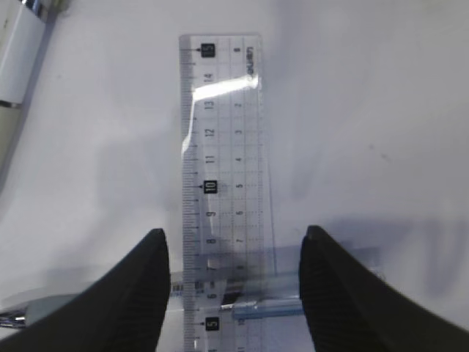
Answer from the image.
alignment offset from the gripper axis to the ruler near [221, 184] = Left: 0.4 cm / up: 0.9 cm.
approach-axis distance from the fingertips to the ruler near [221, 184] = 2.1 cm.
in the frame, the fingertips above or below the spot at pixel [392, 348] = Above.
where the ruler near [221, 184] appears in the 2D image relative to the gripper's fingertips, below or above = Above.
